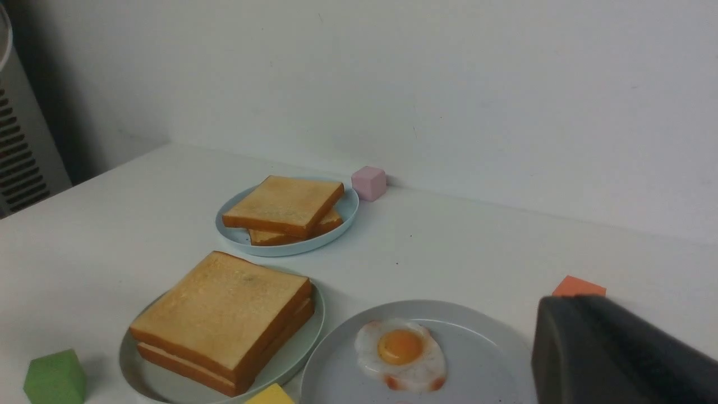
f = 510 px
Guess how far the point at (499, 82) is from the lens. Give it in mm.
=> about 577 millimeters
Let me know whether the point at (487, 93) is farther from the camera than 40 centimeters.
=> yes
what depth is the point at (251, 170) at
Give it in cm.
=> about 82.6 centimeters
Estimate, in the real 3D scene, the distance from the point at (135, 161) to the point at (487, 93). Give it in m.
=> about 0.637 meters
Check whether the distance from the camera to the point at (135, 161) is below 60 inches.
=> yes
